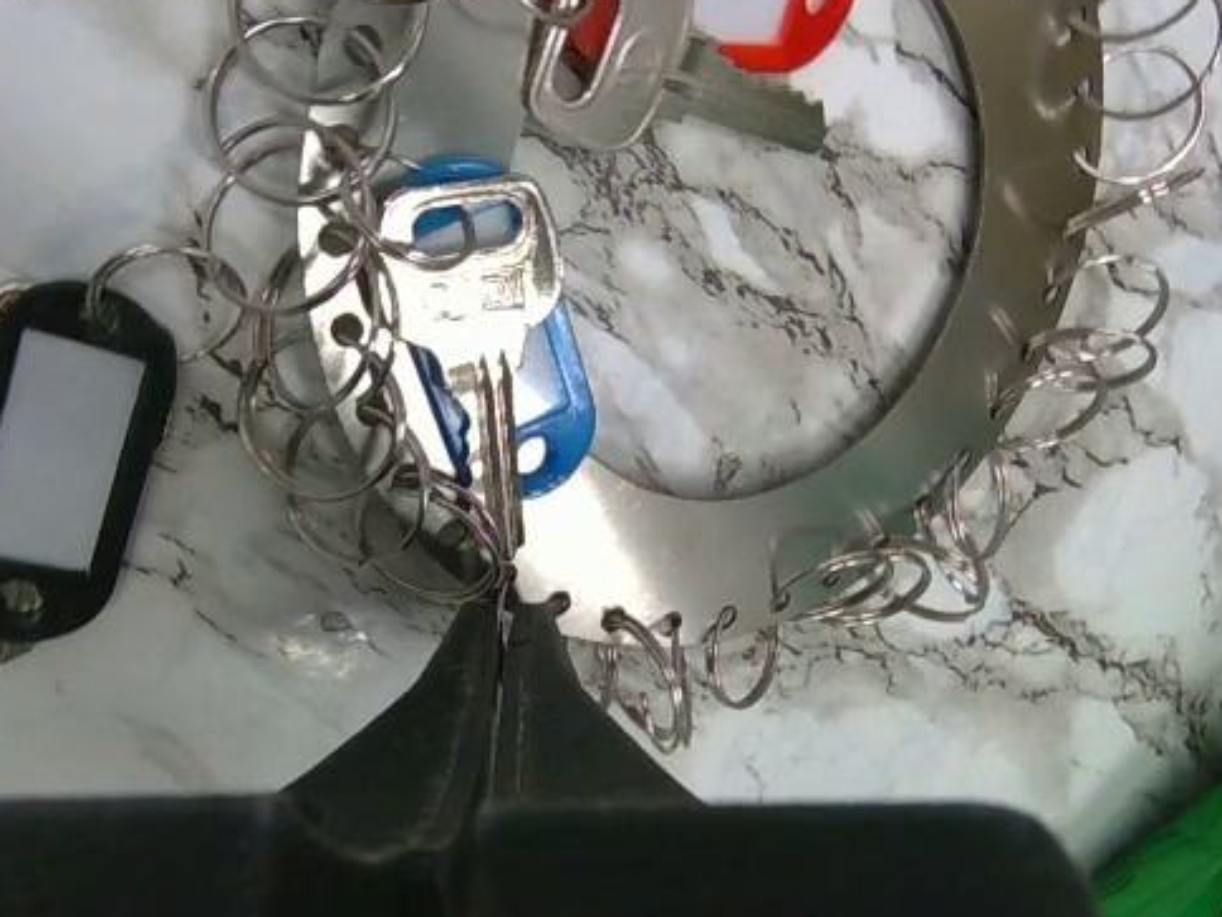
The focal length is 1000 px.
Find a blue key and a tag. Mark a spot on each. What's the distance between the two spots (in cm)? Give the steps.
Blue key: pixel (566, 428), depth ≈ 14.7 cm
Tag: pixel (71, 390), depth ≈ 12.5 cm
Gap in the image plane ≈ 6.3 cm
Depth gap = 14.7 − 12.5 = 2.2 cm
Straight-line distance = √(gap in the image plane² + depth gap²) = √(6.3² + 2.2²) = 6.7 cm
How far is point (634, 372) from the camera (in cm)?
15.6
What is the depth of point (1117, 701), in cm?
24.6
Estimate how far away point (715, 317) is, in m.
0.158
